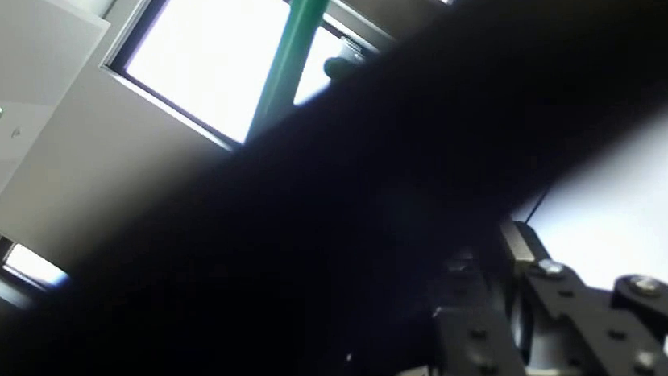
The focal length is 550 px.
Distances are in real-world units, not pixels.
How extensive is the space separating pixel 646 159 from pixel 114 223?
301.0cm

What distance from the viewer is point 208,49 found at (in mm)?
3548

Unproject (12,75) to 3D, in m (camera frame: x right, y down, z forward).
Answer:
(-1.095, -0.387, 1.936)

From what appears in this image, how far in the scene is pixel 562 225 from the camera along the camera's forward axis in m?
1.454

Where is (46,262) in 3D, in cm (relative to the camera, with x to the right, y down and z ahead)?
(-173.6, 44.8, 345.0)

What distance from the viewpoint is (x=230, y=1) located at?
11.569 feet

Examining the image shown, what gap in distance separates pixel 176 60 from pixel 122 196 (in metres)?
0.919

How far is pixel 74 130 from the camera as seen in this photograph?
3.381 metres

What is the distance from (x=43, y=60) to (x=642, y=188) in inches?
78.35

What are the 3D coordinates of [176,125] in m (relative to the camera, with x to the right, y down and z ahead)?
(-0.952, -0.385, 3.406)

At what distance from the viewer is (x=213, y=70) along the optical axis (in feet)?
11.687

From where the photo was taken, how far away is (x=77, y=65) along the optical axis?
90.96 inches

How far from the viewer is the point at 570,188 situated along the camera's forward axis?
152.0cm

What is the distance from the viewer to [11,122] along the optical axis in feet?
6.965

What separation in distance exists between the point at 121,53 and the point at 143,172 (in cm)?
75.7

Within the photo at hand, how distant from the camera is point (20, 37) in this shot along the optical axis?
1.841 meters
